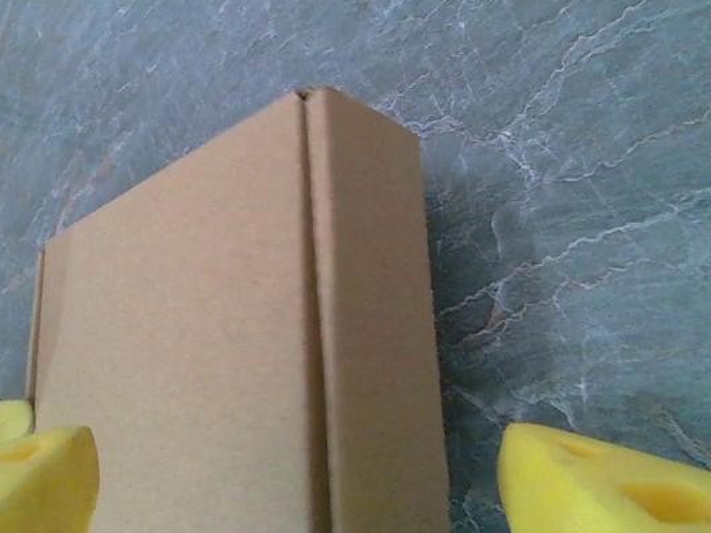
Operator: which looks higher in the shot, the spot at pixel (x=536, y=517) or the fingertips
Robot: In the shot, the fingertips appear higher than the spot at pixel (x=536, y=517).
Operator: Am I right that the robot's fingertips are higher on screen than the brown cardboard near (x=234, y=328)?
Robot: No.
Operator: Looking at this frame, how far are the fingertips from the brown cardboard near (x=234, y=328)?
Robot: Distance is 42mm.
